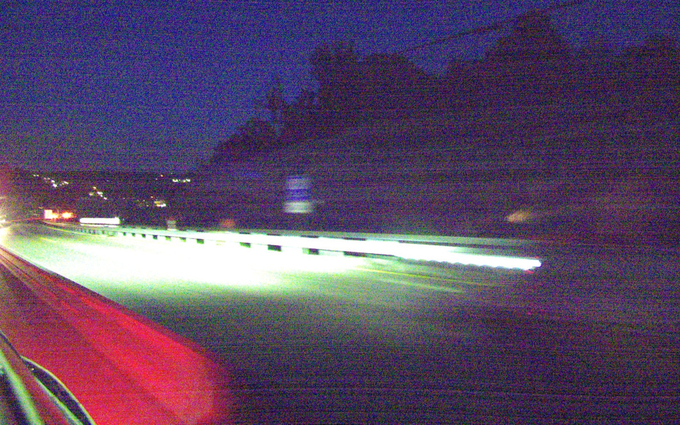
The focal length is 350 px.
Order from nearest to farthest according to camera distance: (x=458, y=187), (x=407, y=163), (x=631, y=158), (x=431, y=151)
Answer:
(x=631, y=158)
(x=458, y=187)
(x=431, y=151)
(x=407, y=163)

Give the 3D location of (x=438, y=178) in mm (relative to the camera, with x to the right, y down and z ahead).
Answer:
(15733, -4869, 53658)

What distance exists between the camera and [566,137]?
43.7m

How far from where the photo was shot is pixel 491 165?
160ft

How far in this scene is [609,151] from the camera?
40.7m

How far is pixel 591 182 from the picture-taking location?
41.2 meters

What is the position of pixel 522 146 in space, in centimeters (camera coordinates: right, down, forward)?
(2498, -844, 4693)

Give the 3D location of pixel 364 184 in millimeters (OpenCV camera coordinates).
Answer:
(5334, -4647, 63209)

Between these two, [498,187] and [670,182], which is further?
[498,187]

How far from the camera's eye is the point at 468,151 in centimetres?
5148

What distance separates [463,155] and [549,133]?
10.9 metres

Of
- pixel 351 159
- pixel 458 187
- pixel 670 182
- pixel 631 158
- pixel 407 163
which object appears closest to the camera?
pixel 670 182

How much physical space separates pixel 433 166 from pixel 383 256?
47323 millimetres

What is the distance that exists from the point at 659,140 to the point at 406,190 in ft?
99.8

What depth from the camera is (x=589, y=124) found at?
43971 mm

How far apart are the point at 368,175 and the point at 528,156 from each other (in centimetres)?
2543

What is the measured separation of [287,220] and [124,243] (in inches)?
2176

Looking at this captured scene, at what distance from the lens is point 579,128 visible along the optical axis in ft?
163

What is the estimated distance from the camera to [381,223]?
59545mm

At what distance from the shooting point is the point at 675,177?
36.7 m

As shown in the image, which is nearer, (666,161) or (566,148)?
(666,161)

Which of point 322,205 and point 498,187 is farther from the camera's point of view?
point 322,205

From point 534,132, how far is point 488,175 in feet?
26.6
